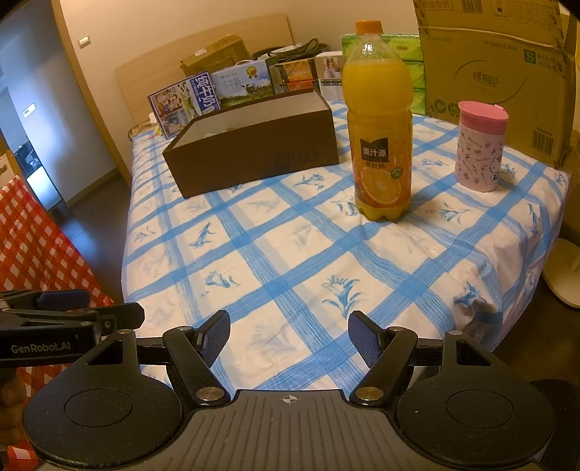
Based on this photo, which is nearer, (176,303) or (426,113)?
(176,303)

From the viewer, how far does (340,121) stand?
2.271 ft

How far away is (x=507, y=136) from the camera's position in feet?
1.425

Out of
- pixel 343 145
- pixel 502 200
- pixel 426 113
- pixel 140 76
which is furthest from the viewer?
pixel 140 76

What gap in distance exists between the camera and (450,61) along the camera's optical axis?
1.489 feet

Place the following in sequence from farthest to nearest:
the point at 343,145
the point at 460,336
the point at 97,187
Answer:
the point at 97,187 → the point at 343,145 → the point at 460,336

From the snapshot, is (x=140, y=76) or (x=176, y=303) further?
(x=140, y=76)

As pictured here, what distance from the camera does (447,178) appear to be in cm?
41.4

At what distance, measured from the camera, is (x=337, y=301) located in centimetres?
29.3

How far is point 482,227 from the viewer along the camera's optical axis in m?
0.311

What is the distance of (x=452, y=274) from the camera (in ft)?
0.898

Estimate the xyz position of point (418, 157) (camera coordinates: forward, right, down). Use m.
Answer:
(0.478, 0.258, -0.187)

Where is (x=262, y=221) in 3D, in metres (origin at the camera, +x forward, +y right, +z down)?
(0.429, -0.044, -0.045)

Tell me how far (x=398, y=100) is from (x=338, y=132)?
0.402 m

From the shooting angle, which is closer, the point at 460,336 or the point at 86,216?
the point at 460,336

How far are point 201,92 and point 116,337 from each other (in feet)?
3.905

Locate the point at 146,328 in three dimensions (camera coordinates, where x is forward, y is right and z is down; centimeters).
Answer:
(31.9, -19.4, 10.6)

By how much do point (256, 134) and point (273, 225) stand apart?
185mm

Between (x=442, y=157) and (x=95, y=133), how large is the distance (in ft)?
10.146

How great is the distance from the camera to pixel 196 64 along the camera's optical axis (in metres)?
1.329

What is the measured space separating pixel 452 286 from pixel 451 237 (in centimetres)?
9.3

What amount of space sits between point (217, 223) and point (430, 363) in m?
0.420

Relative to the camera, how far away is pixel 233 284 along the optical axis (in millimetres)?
346
